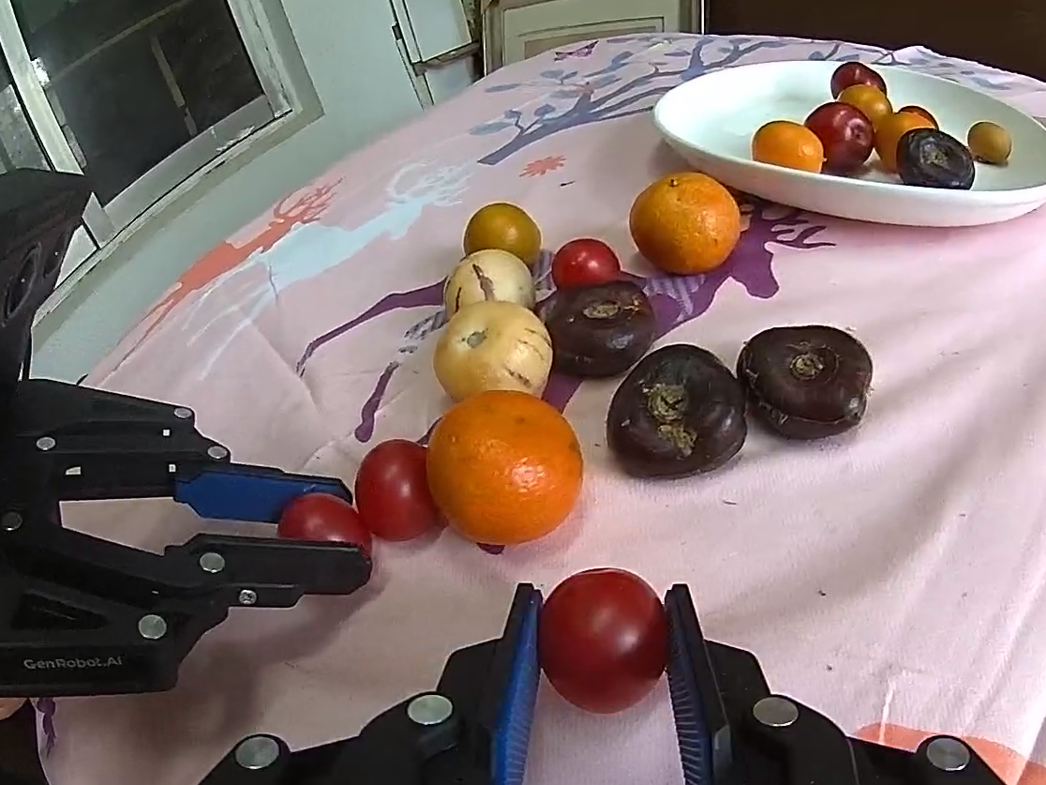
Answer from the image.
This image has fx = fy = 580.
Q1. Is the large round orange at <504, 454> too wide for a parallel gripper with a 30 mm stroke? Write 1 for yes and 0 for no.
A1. 1

Q2. Considering only the image's vertical axis, to reach the white plate at <712, 115>, which way does the large round orange at <504, 454> need to move?
A2. up

Q3. Which way along the image's horizontal axis does the pale yellow fruit at <494, 343> need to go to meet the dark brown wrinkly round fruit at <806, 378>? Reply with left or right.
A3. right

Q4. Depth from the camera, the white plate at <712, 115> as reference: is the dark brown wrinkly round fruit at <806, 378> farther or closer?
A4. closer

Q5. Is the large round orange at <504, 454> positioned on the right or on the left of the dark brown wrinkly round fruit at <806, 378>, as seen in the image?
A5. left

